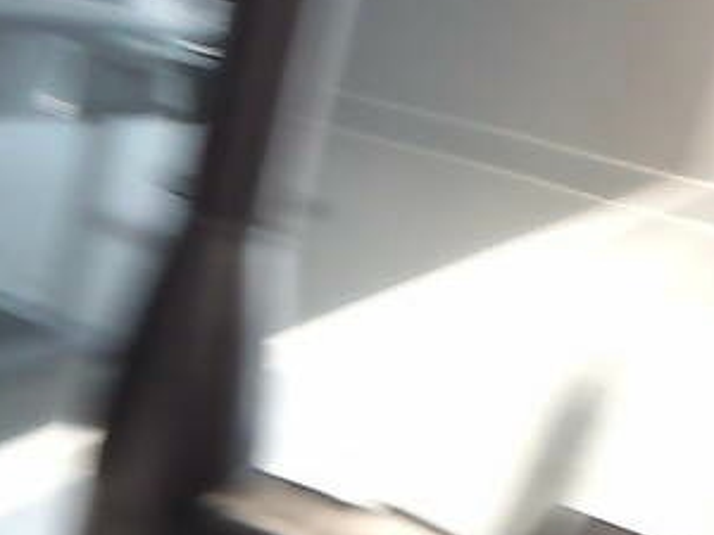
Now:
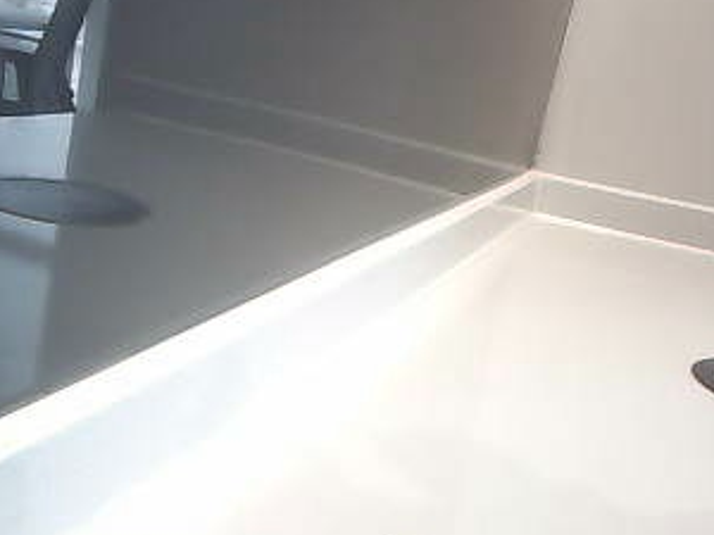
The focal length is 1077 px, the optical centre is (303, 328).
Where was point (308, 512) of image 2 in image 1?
[490, 475]
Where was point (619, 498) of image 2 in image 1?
out of view
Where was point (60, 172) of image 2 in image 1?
hidden
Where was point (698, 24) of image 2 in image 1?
out of view
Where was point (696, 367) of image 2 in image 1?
out of view
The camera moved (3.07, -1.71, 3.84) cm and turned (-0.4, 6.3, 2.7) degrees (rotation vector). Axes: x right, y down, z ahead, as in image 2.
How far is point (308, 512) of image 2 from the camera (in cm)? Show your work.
In image 1: (490, 475)
Lens distortion: small
With the camera's turn undone = (490, 475) rotated by (0.4, -6.3, -2.7) degrees = (376, 459)
Disparity in x = 376 - 308 = 68 px
Pixels from centre = 376 - 303 = 73 px
Depth = (focal length · move right - pixels from centre · move ahead) / disparity = (1077 · 3.07 - 73 · 3.84) / 68 = (3306.39 - 280.32) / 68 = 3026.07 / 68 = 44.5 cm
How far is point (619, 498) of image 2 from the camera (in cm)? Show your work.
In image 1: out of view, so can't triangulate
Depth by eye ≈ 51.7 cm
